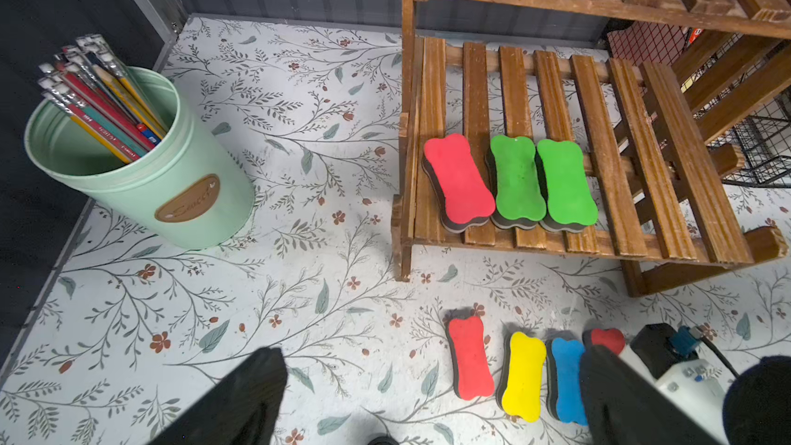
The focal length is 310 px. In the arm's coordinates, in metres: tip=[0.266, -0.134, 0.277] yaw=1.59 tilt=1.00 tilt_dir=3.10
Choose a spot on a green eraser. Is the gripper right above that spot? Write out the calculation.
Green eraser: at (565, 185)
Where the gripper would land: (403, 373)
Offset right in the image ~ 0.115 m
Offset up in the image ~ 0.116 m
Image right, in the arm's axes = (cos(yaw), sin(yaw)) = (cos(1.59), sin(1.59)) = (-0.019, 1.000)
Image up, in the arm's axes = (-sin(yaw), cos(yaw)) = (-1.000, -0.019)
Move = offset right * image right + offset up * image up = 0.115 * (-0.019, 1.000) + 0.116 * (-1.000, -0.019) = (-0.118, 0.113) m
Target = tip + move = (0.266, -0.134) + (-0.118, 0.113) = (0.148, -0.021) m
Distance to move = sqrt((-0.118)**2 + 0.113**2) = 0.163 m
Lined up (within 0.02 m)? 0.163 >= 0.02, so no
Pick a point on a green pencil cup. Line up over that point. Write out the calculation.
Green pencil cup: at (183, 191)
Where the gripper would land: (403, 373)
Offset right in the image ~ -0.206 m
Offset up in the image ~ 0.131 m
Image right, in the arm's axes = (cos(yaw), sin(yaw)) = (cos(1.59), sin(1.59)) = (-0.019, 1.000)
Image up, in the arm's axes = (-sin(yaw), cos(yaw)) = (-1.000, -0.019)
Move = offset right * image right + offset up * image up = -0.206 * (-0.019, 1.000) + 0.131 * (-1.000, -0.019) = (-0.127, -0.208) m
Target = tip + move = (0.266, -0.134) + (-0.127, -0.208) = (0.139, -0.342) m
Distance to move = sqrt((-0.127)**2 + (-0.208)**2) = 0.244 m
Lined up already (within 0.02 m)? 0.244 >= 0.02, so no
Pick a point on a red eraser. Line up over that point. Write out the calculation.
Red eraser: at (472, 379)
Where the gripper would land: (403, 373)
Offset right in the image ~ 0.067 m
Offset up in the image ~ -0.005 m
Image right, in the arm's axes = (cos(yaw), sin(yaw)) = (cos(1.59), sin(1.59)) = (-0.019, 1.000)
Image up, in the arm's axes = (-sin(yaw), cos(yaw)) = (-1.000, -0.019)
Move = offset right * image right + offset up * image up = 0.067 * (-0.019, 1.000) + (-0.005) * (-1.000, -0.019) = (0.004, 0.067) m
Target = tip + move = (0.266, -0.134) + (0.004, 0.067) = (0.270, -0.067) m
Distance to move = sqrt(0.004**2 + 0.067**2) = 0.067 m
Lined up already (within 0.02 m)? 0.067 >= 0.02, so no
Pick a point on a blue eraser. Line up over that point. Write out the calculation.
Blue eraser: at (569, 350)
Where the gripper would land: (403, 373)
Offset right in the image ~ 0.172 m
Offset up in the image ~ 0.019 m
Image right, in the arm's axes = (cos(yaw), sin(yaw)) = (cos(1.59), sin(1.59)) = (-0.019, 1.000)
Image up, in the arm's axes = (-sin(yaw), cos(yaw)) = (-1.000, -0.019)
Move = offset right * image right + offset up * image up = 0.172 * (-0.019, 1.000) + 0.019 * (-1.000, -0.019) = (-0.022, 0.172) m
Target = tip + move = (0.266, -0.134) + (-0.022, 0.172) = (0.244, 0.038) m
Distance to move = sqrt((-0.022)**2 + 0.172**2) = 0.173 m
Lined up already (within 0.02 m)? 0.173 >= 0.02, so no
